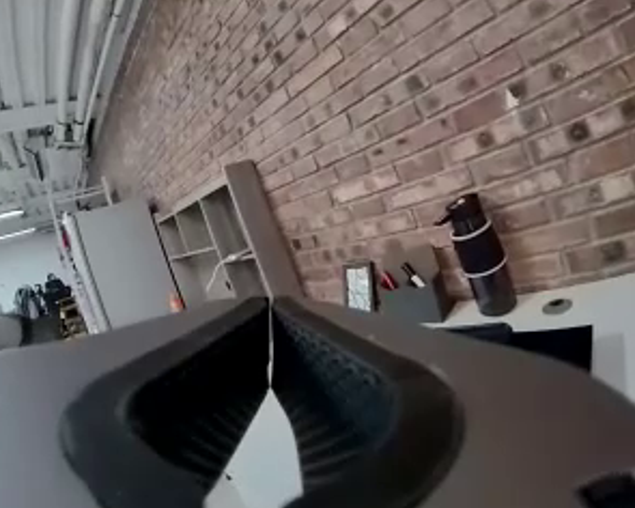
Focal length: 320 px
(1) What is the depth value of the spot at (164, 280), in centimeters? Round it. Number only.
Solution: 209
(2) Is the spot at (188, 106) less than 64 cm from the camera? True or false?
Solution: false
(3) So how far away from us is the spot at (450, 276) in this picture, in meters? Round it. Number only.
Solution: 0.81
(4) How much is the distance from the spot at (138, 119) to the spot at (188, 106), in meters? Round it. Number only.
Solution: 0.85
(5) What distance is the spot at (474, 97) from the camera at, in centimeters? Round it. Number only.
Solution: 58
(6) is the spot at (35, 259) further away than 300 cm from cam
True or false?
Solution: true
